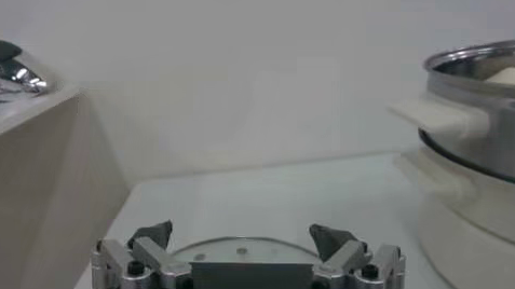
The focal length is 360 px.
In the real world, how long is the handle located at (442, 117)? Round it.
Roughly 8cm
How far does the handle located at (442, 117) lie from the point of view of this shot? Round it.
Roughly 29cm
